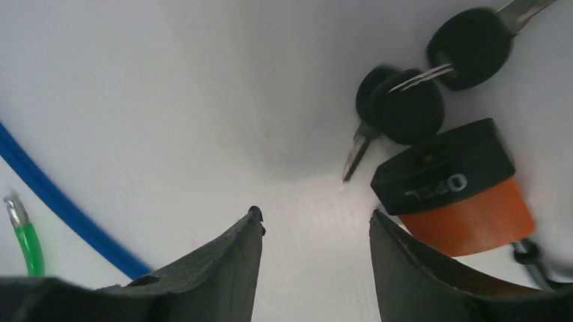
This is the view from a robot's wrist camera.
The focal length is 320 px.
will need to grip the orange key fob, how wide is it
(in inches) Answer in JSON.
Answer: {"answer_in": 1.6}
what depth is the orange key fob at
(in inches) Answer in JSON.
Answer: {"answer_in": 4.2}
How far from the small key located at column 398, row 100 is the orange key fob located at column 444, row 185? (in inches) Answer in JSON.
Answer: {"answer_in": 1.3}
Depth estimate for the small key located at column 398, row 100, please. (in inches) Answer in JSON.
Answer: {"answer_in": 4.3}
